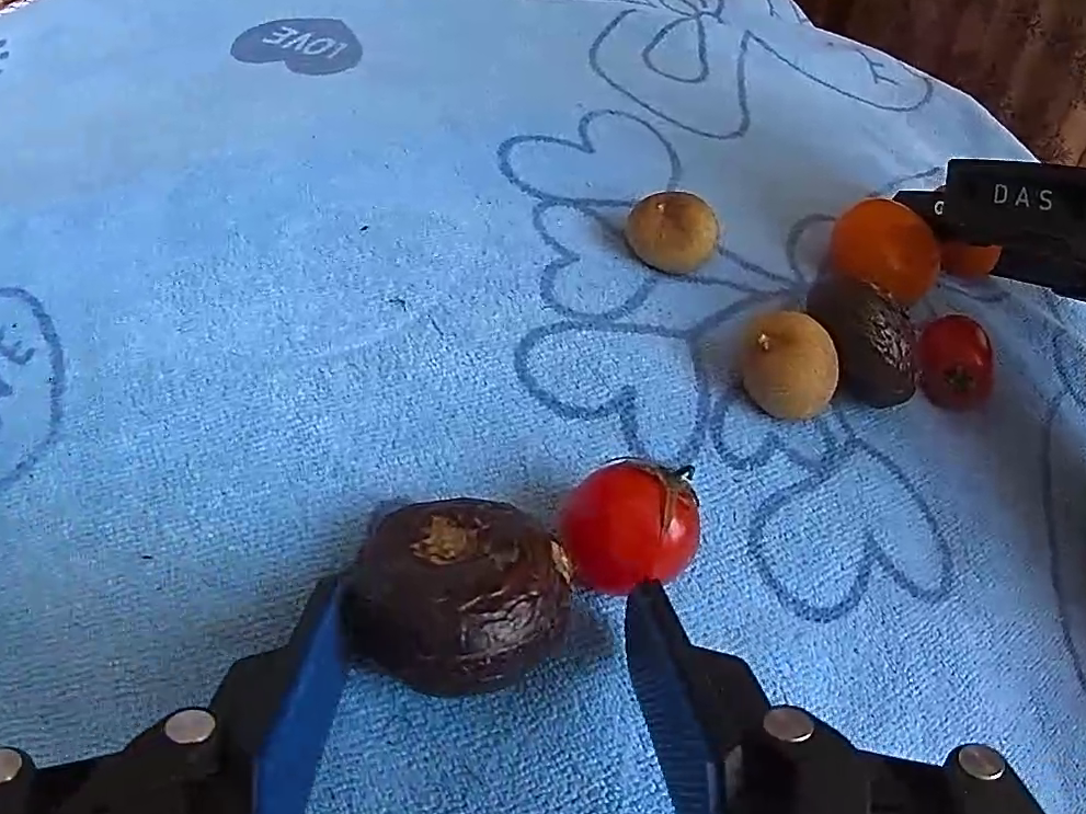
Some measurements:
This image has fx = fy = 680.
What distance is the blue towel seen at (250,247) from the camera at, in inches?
approx. 7.5in
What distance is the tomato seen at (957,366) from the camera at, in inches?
approx. 6.5in
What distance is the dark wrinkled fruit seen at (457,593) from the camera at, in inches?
approx. 4.2in
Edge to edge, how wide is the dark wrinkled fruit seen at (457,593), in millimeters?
approx. 39mm
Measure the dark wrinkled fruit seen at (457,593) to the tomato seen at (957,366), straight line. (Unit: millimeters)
approx. 163mm
